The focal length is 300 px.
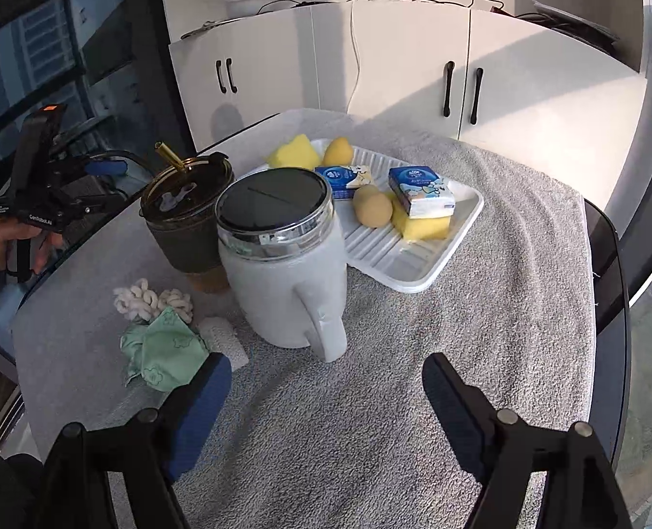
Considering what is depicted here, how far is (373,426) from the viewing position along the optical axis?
18.5cm

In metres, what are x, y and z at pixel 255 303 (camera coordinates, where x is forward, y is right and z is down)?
(0.193, -0.047, 0.026)

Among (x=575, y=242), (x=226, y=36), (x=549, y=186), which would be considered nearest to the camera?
(x=575, y=242)

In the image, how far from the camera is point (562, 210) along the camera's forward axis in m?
0.347

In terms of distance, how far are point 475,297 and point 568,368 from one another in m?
0.119

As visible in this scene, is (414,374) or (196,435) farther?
(414,374)

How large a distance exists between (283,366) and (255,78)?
0.898 metres

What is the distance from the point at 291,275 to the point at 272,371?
3.76 inches

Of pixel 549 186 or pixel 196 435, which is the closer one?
pixel 196 435

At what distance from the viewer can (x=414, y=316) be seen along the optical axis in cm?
24.7

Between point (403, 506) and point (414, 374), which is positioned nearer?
point (403, 506)

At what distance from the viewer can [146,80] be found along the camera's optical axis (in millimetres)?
928

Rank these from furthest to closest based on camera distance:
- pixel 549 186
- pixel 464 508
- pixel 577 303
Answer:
pixel 549 186 → pixel 577 303 → pixel 464 508

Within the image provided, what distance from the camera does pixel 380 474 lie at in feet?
0.525

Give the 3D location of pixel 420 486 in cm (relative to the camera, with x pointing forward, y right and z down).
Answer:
(15.0, 6.4, 14.8)

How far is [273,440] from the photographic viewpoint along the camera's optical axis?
0.595 feet

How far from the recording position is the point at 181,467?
6.0 cm

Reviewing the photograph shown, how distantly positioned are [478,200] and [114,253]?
1.604 feet

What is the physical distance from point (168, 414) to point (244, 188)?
0.490ft

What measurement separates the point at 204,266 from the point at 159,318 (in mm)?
64

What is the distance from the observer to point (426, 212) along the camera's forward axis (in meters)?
0.284

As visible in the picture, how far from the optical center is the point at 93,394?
20.2 centimetres

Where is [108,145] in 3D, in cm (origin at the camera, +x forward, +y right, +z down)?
(167.7, -165.7, -93.6)
